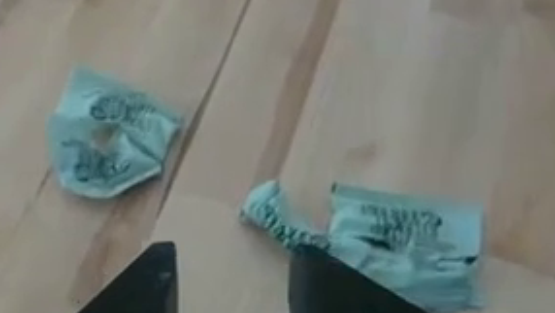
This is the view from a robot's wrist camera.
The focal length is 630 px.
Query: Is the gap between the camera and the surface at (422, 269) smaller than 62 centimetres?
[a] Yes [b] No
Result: [a] Yes
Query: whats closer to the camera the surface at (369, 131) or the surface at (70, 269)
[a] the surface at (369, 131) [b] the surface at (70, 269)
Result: [b] the surface at (70, 269)
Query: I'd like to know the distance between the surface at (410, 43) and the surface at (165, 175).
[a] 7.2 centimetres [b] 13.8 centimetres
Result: [b] 13.8 centimetres
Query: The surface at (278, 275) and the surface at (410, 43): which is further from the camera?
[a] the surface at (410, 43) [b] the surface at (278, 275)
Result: [a] the surface at (410, 43)
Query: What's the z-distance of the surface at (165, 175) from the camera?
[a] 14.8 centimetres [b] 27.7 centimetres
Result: [b] 27.7 centimetres
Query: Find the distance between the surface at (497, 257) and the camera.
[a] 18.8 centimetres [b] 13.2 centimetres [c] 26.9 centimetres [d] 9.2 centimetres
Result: [c] 26.9 centimetres
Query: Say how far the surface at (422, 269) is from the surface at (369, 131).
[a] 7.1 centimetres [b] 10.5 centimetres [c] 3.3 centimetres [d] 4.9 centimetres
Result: [a] 7.1 centimetres
